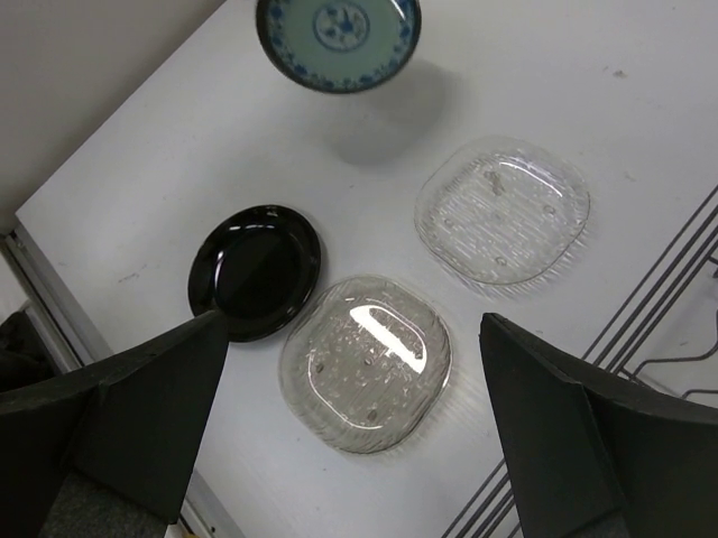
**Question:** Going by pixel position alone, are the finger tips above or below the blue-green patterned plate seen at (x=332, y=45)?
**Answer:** below

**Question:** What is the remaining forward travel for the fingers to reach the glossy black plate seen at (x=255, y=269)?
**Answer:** approximately 209 mm

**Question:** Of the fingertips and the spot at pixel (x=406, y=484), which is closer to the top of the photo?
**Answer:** the fingertips

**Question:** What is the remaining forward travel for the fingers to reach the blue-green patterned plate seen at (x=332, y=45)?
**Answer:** approximately 343 mm

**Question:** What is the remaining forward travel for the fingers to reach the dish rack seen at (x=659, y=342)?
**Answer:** approximately 88 mm

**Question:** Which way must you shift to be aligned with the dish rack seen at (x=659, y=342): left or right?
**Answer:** right

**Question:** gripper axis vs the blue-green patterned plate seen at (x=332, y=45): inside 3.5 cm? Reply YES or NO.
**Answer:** NO

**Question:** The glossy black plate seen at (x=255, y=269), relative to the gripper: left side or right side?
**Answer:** left

